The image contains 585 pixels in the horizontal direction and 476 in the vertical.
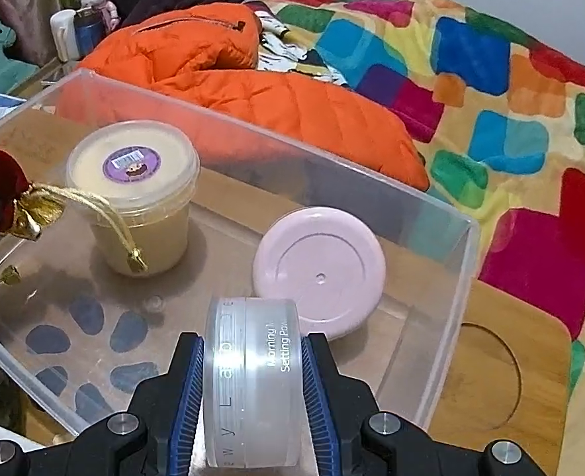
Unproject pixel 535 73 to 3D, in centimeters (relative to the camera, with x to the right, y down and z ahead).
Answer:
(41.7, -27.4, 56.4)

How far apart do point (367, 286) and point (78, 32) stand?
1.10 meters

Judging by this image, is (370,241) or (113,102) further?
(113,102)

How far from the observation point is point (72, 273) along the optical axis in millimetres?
218

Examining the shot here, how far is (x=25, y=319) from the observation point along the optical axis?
7.66 inches

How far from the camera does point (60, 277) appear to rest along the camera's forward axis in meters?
0.22

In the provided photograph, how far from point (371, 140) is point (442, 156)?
21.7 centimetres

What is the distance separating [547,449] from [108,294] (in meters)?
0.27

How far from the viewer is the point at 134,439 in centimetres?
6.9

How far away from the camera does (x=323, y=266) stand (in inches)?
7.08

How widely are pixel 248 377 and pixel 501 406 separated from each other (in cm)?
16.9

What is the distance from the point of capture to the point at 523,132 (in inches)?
21.47

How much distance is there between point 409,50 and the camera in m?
0.66

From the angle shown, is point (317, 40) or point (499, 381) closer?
point (499, 381)

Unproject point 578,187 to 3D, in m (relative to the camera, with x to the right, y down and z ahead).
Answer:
(0.398, -0.070, 0.462)

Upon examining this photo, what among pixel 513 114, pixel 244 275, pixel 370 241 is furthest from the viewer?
pixel 513 114

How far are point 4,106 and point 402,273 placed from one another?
94.3cm

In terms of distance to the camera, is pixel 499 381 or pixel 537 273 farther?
pixel 537 273

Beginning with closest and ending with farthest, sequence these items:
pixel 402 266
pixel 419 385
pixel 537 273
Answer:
pixel 419 385 < pixel 402 266 < pixel 537 273

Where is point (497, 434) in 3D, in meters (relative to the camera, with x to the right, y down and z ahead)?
(0.117, 0.107, 0.188)

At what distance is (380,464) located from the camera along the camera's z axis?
0.236ft

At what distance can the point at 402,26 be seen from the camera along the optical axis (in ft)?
2.20

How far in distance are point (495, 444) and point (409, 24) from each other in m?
0.77
